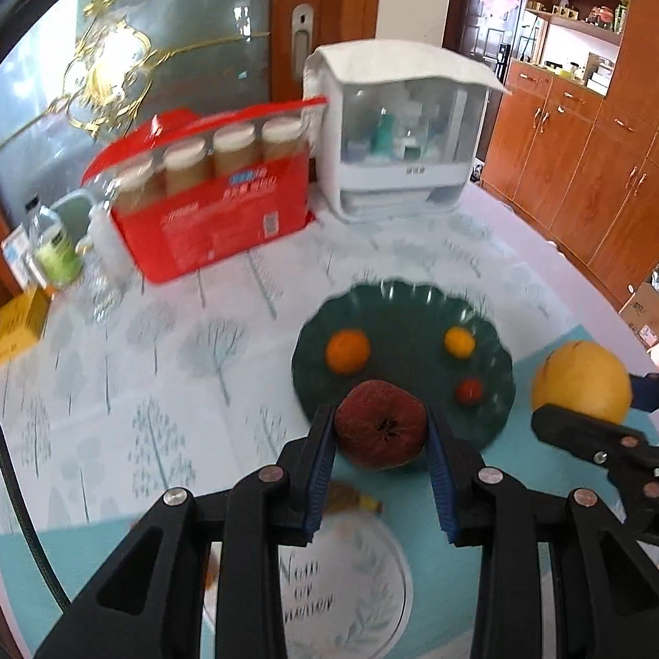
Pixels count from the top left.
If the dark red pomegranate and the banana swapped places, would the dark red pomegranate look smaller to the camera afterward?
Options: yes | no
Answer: yes
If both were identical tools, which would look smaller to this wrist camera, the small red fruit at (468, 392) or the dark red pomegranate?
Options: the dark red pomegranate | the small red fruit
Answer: the small red fruit
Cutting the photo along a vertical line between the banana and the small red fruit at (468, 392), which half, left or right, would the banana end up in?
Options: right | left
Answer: left
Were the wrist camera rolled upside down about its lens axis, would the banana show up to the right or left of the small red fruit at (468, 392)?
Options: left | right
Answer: right
